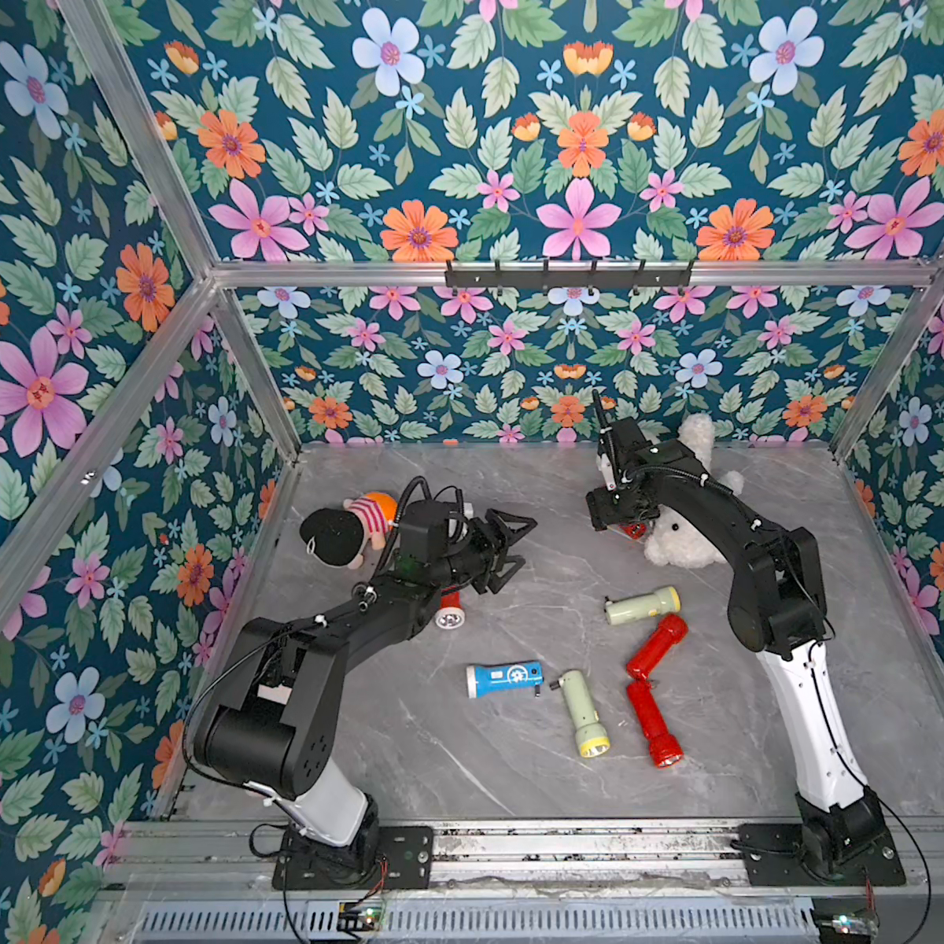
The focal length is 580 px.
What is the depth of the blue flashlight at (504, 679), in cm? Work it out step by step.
Opposite edges: (464, 679), (543, 679)
Actual size ≈ 11.9 cm
Size in pixels = 543 − 464 = 79 px
Distance from the camera = focal length × actual size ÷ size in pixels = 580 × 11.9 ÷ 79 = 87.4 cm
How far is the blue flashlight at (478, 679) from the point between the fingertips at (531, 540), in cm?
22.3
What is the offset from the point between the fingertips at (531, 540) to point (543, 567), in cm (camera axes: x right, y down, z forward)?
2.0, 6.0, 15.2
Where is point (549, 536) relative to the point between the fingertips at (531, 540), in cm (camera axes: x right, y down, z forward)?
3.2, 0.6, 19.3
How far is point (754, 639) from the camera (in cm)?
63.6
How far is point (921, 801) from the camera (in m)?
0.801
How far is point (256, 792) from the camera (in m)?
0.497
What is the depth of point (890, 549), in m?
1.117
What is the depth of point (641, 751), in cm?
83.3
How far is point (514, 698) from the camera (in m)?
0.887
